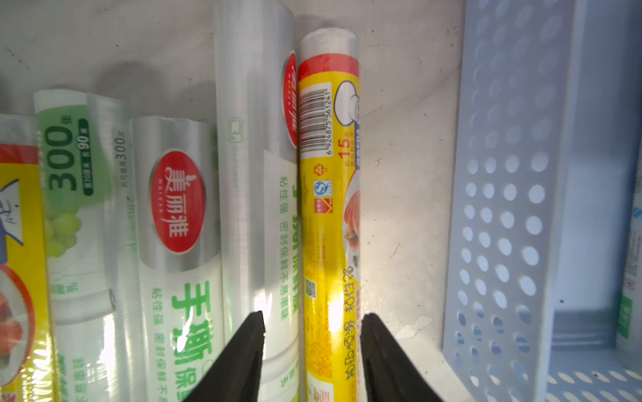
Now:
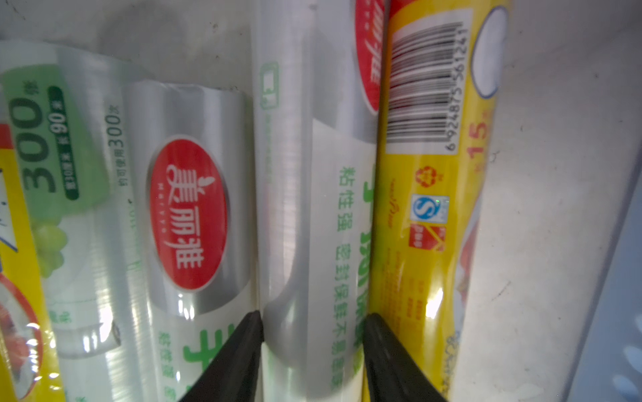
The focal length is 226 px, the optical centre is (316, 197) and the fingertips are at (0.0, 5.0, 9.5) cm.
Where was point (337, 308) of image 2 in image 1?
[282, 263]
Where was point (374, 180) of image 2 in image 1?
[297, 182]
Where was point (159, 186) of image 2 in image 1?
[159, 181]
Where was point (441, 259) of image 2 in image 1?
[332, 218]
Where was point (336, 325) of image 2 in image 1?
[282, 274]
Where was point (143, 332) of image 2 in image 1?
[134, 296]
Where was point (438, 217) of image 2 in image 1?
[327, 193]
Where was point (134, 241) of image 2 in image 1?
[130, 228]
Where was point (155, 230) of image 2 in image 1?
[154, 211]
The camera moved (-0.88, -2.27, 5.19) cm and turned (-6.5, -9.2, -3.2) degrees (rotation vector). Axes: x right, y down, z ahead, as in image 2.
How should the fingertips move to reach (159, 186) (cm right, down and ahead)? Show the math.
In image 1: (159, 181)
Lens distortion: small
With the camera's turn undone = (159, 181) rotated by (6.5, 9.2, 3.2) degrees = (208, 150)
Disparity in x = 208 - 159 = 49 px
Pixels from centre = 208 - 316 = -108 px
Depth = (focal length * move right - pixels from centre * move ahead) / disparity = (226 * (-0.88) - (-108) * 5.19) / 49 = (-198.88 - (-560.52)) / 49 = 361.64 / 49 = 7.4 cm
Right of the camera = (x - centre x) * depth / focal length = (159 - 316) * 7.4 / 226 = -5.1 cm
Down from the camera = (y - centre y) * depth / focal length = (186 - 197) * 7.4 / 226 = -0.4 cm
From the fingertips = (right, down, depth) - fingertips = (-5.1, -0.4, 7.4) - (0.0, 5.0, 9.5) = (-5.1, -5.4, -2.1) cm
Between the fingers? no
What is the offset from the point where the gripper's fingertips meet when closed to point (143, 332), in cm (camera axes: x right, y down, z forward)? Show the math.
In image 1: (134, 296)
Lens distortion: small
With the camera's turn undone = (134, 296) rotated by (6.5, 9.2, 3.2) degrees = (189, 251)
Disparity in y = 251 - 332 = -81 px
Pixels from centre = 251 - 197 = 54 px
Depth = (focal length * move down - pixels from centre * move ahead) / disparity = (226 * (-2.27) - 54 * 5.19) / (-81) = (-513.02 - 280.26) / (-81) = -793.28 / (-81) = 9.8 cm
Right of the camera: about -7.5 cm
Down from the camera: about 5.5 cm
From the fingertips = (right, down, depth) - fingertips = (-7.5, 5.5, 9.8) - (0.0, 5.0, 9.5) = (-7.5, 0.5, 0.3) cm
Between the fingers? no
